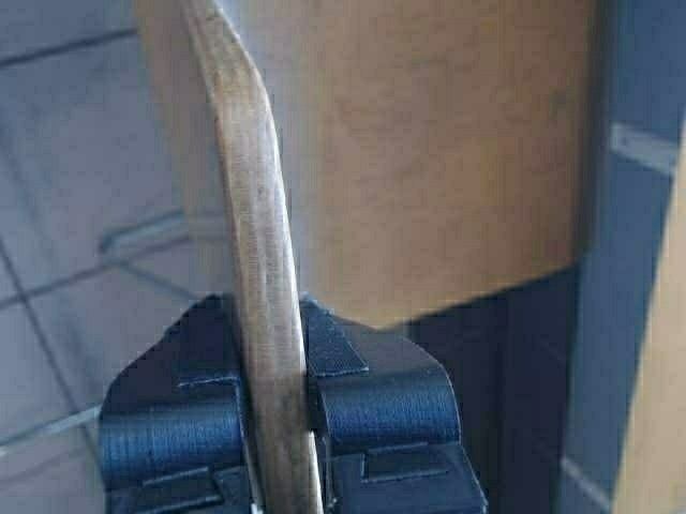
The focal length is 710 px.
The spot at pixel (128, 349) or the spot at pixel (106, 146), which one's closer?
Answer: The spot at pixel (106, 146)
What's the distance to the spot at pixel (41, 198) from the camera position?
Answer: About 85 cm
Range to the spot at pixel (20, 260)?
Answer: About 87 cm
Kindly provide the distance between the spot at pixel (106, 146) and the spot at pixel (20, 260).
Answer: About 18 cm
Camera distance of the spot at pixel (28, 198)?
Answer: About 84 cm
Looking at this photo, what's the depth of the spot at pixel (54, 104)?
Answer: About 81 cm
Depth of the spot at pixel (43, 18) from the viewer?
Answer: About 77 cm
